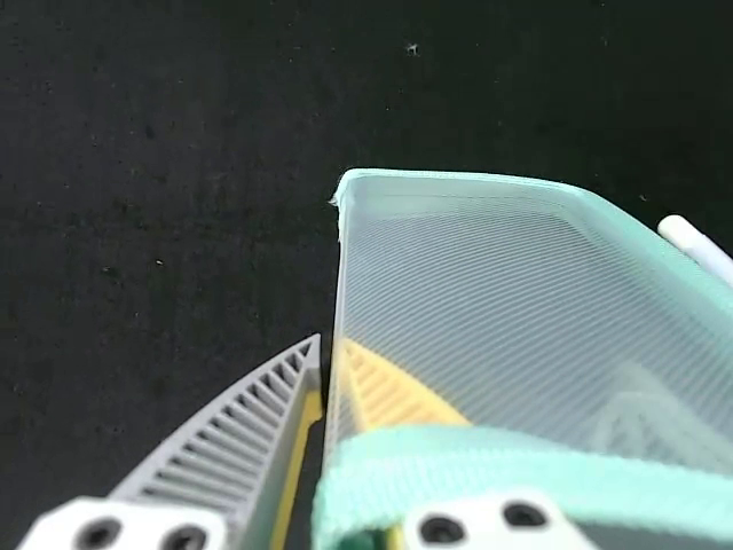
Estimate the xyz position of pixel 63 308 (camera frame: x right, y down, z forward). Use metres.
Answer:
(-0.146, 0.020, 0.264)

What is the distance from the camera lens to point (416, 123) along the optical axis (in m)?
0.279

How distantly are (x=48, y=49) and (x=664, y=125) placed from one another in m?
0.345

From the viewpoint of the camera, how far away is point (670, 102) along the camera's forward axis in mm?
286

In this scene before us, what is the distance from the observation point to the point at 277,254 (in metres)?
0.264

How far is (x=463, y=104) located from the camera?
0.922 ft

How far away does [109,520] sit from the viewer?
0.234 ft

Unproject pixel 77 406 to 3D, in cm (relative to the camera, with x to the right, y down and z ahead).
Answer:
(-13.4, 6.7, 25.4)

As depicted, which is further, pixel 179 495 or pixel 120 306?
pixel 120 306

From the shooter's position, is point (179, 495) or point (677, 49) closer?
point (179, 495)

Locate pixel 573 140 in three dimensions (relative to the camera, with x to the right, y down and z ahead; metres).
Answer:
(0.117, -0.069, 0.280)

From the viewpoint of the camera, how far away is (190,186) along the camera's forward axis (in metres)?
0.273

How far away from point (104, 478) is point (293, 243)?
143 mm

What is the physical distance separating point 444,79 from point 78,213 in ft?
0.681

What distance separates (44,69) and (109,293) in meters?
0.138

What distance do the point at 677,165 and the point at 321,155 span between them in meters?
0.191

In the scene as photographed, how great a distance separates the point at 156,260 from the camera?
0.872ft

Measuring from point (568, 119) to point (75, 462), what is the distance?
30.4 cm

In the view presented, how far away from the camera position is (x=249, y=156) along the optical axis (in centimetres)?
27.5

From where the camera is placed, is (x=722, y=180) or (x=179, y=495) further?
(x=722, y=180)

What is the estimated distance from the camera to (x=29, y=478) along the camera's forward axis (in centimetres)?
25.0
